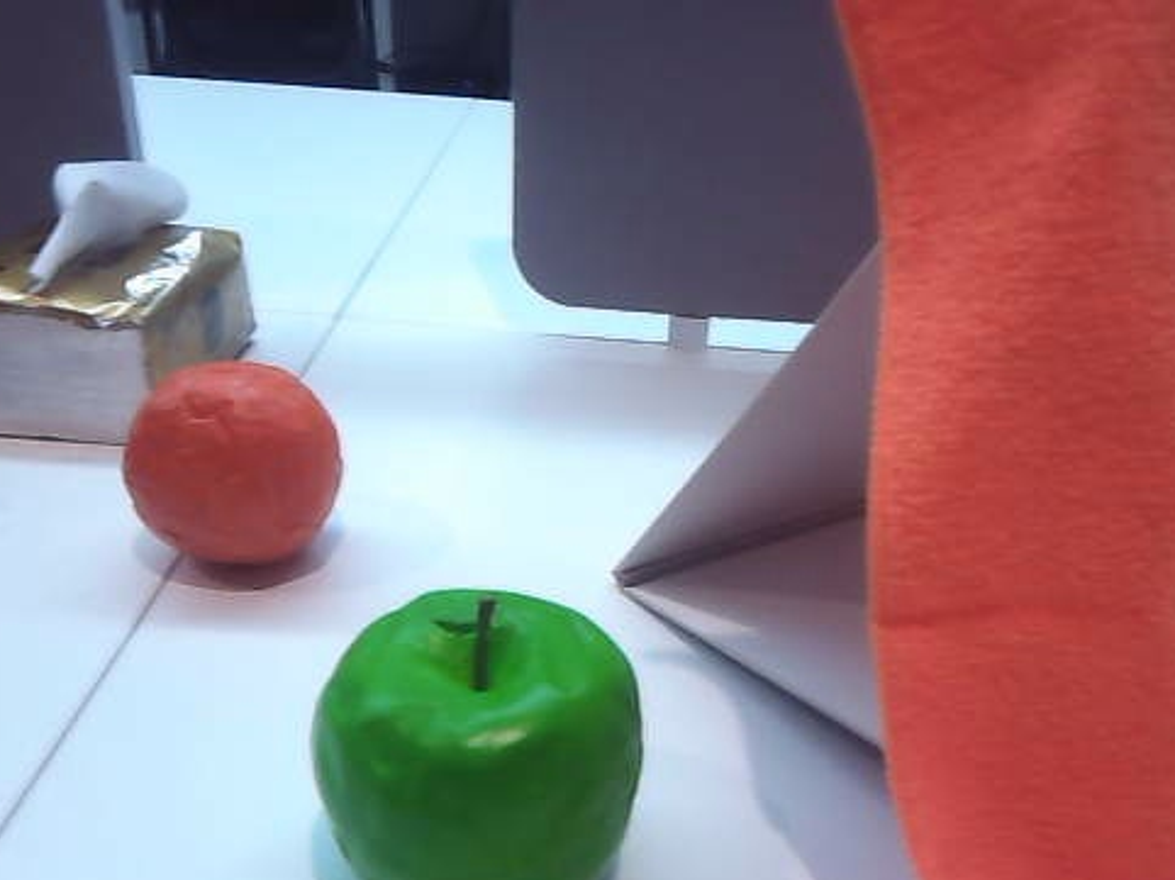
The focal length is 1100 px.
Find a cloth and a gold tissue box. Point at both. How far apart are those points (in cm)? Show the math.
Cloth: pixel (1117, 493), depth ≈ 22.8 cm
Gold tissue box: pixel (57, 364), depth ≈ 46.3 cm
Gap in the image plane ≈ 34.1 cm
Depth gap = 46.3 − 22.8 = 23.5 cm
Straight-line distance = √(gap in the image plane² + depth gap²) = √(34.1² + 23.5²) = 41.4 cm
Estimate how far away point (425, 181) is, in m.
0.91
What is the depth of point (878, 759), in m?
0.34
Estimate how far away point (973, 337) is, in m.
0.22
